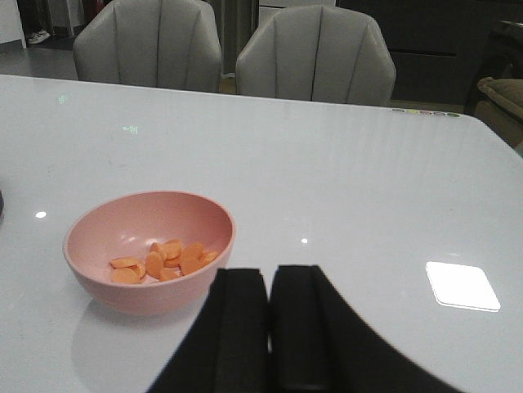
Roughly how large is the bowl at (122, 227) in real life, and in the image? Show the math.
True size ≈ 12.2 cm
Opposite edges: (64, 252), (230, 252)
Apparent size = 230 - 64 = 166 px
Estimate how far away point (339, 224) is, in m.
0.460
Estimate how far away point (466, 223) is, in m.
0.478
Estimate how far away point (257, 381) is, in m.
0.072
